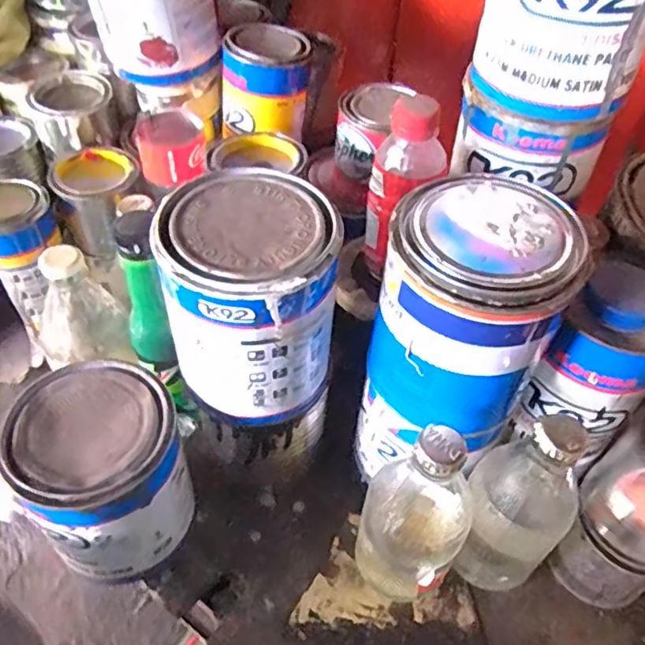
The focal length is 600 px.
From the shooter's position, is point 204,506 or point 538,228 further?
point 204,506

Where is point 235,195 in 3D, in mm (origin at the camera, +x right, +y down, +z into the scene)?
(-50, -73, 346)

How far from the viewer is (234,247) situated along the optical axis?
318mm

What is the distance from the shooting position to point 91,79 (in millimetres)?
566

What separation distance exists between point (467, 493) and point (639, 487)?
0.310 ft

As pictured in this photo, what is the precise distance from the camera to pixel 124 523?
37.0 centimetres

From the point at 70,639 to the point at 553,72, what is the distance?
1354 millimetres

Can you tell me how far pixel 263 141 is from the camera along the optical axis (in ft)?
1.50

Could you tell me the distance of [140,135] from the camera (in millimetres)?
491

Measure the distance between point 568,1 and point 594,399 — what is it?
23.2cm

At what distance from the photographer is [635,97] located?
0.78 m

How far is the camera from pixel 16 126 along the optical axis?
1.902 ft

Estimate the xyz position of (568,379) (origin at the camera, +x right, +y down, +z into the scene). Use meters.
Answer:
(0.154, 0.036, 0.374)

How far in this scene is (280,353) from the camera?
34.3cm

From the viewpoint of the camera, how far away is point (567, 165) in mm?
415

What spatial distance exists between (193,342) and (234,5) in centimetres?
40.8

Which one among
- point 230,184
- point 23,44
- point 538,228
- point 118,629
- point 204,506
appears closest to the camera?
point 538,228

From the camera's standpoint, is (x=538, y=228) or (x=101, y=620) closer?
(x=538, y=228)

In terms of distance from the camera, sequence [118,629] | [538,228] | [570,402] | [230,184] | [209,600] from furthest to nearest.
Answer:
[118,629] > [209,600] > [570,402] > [230,184] > [538,228]

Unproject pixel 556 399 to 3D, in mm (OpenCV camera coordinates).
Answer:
(154, 50, 394)

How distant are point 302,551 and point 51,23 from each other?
1.822ft

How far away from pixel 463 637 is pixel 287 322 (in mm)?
267

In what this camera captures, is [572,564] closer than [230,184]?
No
